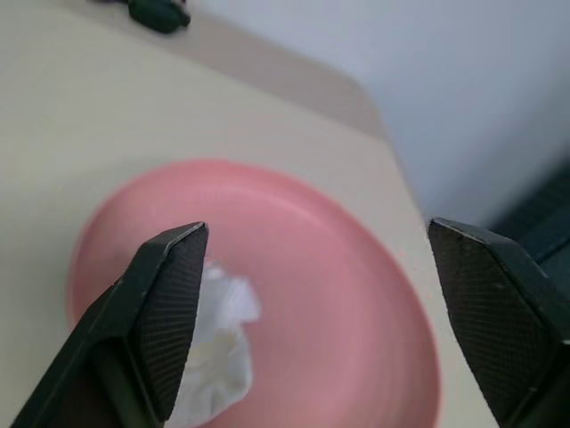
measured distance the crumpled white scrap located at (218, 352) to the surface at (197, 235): 10 centimeters
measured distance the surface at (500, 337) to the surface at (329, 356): 14 centimeters
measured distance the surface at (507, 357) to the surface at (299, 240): 19 centimeters
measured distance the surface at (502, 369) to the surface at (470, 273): 2 centimeters
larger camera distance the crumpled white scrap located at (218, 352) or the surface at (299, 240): the surface at (299, 240)
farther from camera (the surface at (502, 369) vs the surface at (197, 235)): the surface at (197, 235)
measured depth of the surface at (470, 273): 8 centimeters
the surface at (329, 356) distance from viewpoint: 20 centimeters
